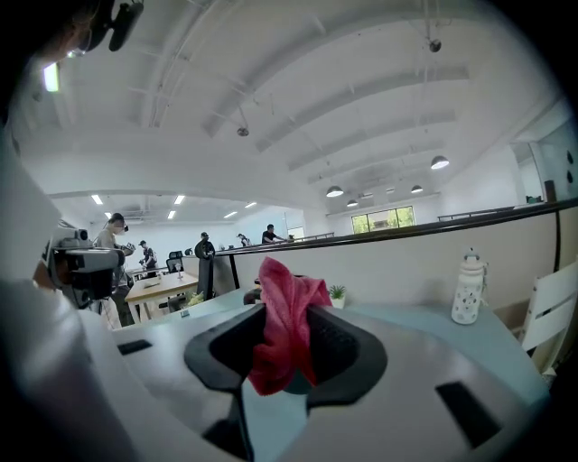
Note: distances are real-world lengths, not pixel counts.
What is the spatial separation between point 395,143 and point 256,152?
14.120 feet

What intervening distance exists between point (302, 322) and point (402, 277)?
47.5 centimetres

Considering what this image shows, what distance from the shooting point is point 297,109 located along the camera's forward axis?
2.283 m

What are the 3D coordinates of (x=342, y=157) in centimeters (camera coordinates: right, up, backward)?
(180.6, 264.2, -405.8)

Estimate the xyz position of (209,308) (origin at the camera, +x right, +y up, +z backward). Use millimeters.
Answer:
(-409, -372, -590)

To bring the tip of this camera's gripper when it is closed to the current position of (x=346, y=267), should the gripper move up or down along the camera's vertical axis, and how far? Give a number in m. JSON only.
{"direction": "down", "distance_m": 0.070}

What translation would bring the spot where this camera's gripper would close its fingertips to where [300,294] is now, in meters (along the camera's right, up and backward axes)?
(0.016, 0.006, 0.004)

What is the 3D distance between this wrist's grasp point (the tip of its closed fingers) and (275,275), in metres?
0.021

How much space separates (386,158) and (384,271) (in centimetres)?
530.6

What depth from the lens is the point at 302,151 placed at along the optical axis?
374.2 cm

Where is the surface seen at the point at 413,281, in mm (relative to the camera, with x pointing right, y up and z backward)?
(418, -157, -352)

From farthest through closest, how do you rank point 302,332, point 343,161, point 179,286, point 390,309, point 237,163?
point 343,161 → point 237,163 → point 179,286 → point 390,309 → point 302,332

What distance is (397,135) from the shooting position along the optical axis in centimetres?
280.3

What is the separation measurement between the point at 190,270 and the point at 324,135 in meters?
4.321

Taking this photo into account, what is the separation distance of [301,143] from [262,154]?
3.803 ft

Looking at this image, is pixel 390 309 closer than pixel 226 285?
Yes

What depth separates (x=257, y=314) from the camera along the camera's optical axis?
8.9cm

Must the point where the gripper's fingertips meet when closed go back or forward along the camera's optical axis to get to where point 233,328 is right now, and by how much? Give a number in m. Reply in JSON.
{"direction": "back", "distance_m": 0.040}

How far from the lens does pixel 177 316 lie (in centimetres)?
48.6

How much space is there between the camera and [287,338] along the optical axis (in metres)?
0.087

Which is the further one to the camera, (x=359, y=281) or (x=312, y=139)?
(x=312, y=139)

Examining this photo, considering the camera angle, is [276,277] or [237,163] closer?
[276,277]

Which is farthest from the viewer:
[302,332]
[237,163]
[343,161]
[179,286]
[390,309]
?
[343,161]

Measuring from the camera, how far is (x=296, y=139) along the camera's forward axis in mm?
3205

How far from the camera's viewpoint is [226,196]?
9.857 feet

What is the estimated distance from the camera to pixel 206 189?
2599 millimetres

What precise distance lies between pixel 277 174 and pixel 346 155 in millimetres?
2379
